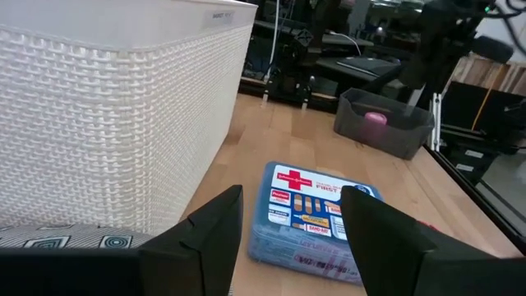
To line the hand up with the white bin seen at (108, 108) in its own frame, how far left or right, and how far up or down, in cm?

To line the gripper up with the white bin seen at (108, 108) in its own frame, it should move 8.8 cm to the left and 3.1 cm up.

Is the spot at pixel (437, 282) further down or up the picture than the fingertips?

In the picture, the spot at pixel (437, 282) appears further down.

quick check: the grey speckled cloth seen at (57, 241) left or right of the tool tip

Left, judging by the image.

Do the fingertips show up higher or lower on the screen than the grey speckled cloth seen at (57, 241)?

In the picture, the fingertips appear higher than the grey speckled cloth seen at (57, 241).

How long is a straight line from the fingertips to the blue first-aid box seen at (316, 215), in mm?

It measures 193 mm.

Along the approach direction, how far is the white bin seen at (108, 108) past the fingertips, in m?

Still 0.033 m.

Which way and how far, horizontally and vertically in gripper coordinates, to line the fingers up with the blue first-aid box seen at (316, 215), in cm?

Move 4.5 cm to the right and 10.9 cm down.

